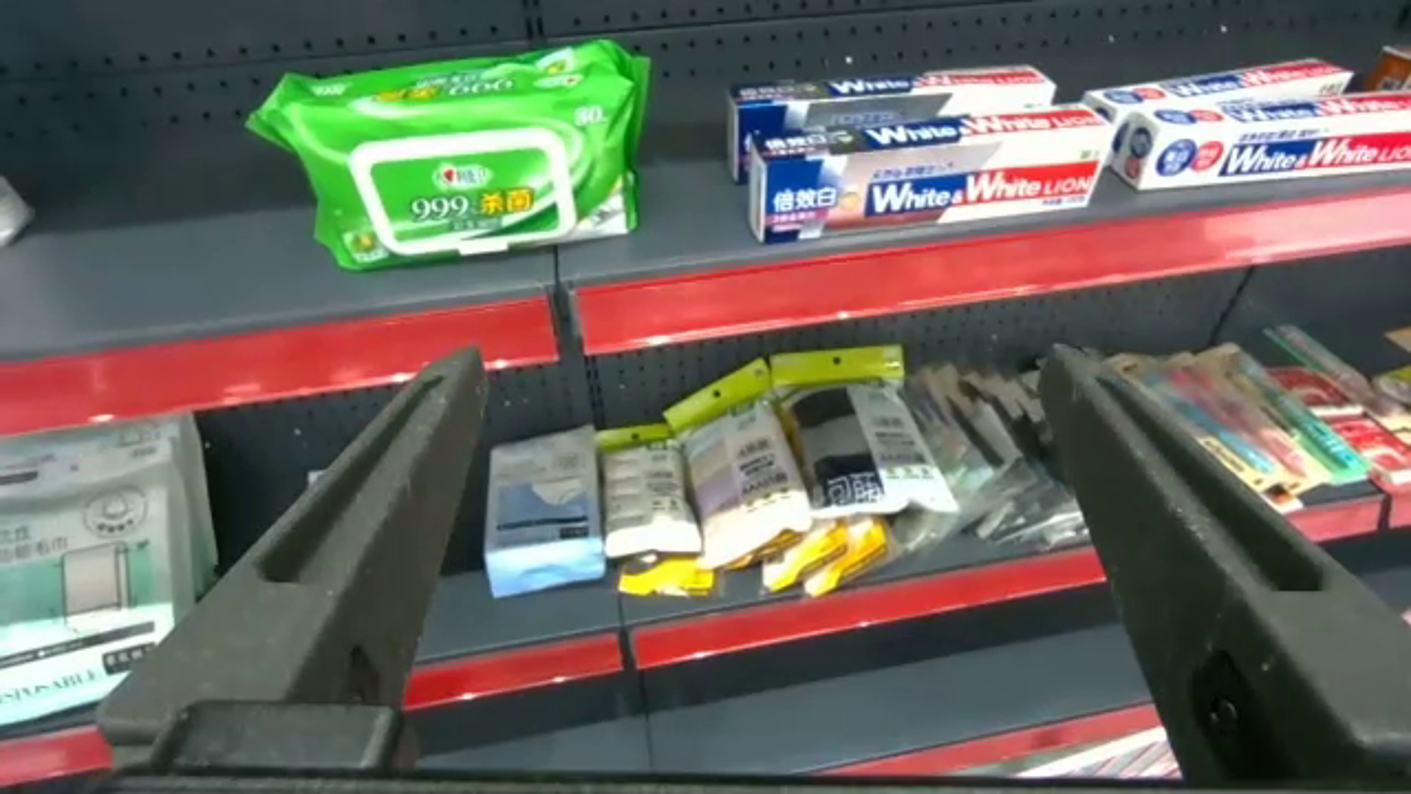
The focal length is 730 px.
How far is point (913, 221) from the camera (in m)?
0.446
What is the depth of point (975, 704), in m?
0.947
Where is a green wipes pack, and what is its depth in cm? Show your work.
Pixel: (453, 153)
Opposite edges: (306, 174), (637, 138)
Size in pixels = √((637 − 306)² + (174 − 138)²) = 333 px
True size ≈ 18.0 cm
Distance = focal length × true size / size in pixels = 730 × 18.0 / 333 = 39.5 cm
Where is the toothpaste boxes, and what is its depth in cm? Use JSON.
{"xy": [927, 179], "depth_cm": 42.9}
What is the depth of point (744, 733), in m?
0.940
